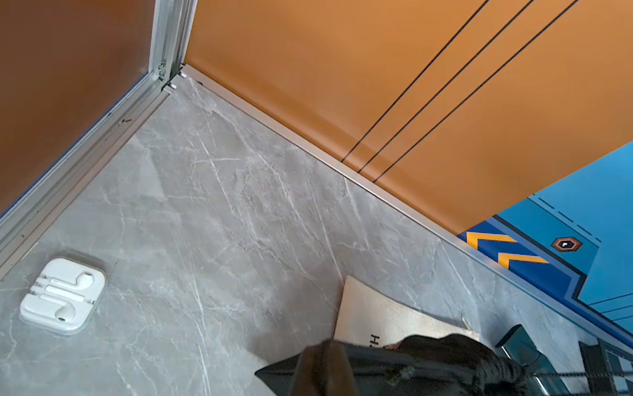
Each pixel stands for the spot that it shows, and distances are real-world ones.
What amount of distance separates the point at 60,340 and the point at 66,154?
21.6 centimetres

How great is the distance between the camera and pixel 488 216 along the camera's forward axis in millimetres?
644

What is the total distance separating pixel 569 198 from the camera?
0.557 m

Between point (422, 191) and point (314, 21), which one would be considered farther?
point (422, 191)

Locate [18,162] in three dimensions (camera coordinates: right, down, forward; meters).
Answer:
(-0.318, -0.037, 0.383)

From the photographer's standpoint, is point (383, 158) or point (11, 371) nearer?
point (11, 371)

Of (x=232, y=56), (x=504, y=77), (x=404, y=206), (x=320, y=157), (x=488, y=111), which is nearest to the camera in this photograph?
(x=504, y=77)

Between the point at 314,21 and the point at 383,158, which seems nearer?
the point at 314,21

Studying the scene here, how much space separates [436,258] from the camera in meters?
0.628

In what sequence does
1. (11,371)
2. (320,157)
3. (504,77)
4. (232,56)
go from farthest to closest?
(320,157) > (232,56) > (504,77) > (11,371)

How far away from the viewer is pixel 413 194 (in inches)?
25.93

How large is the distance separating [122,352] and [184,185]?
0.191 m

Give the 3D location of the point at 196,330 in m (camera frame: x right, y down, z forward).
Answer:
(-0.134, 0.138, 0.414)

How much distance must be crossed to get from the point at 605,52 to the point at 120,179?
1.953ft

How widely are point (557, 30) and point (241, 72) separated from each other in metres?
0.441

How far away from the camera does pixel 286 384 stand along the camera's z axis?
28.1 centimetres

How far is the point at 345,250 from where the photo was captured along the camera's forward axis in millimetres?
549

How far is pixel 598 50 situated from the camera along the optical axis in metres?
0.386

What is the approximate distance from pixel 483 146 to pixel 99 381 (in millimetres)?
553

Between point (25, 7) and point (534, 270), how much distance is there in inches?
33.63

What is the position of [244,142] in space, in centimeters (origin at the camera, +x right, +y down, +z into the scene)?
(-11.2, -8.3, 54.8)

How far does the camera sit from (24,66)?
1.031 feet

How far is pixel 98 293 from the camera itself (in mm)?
375
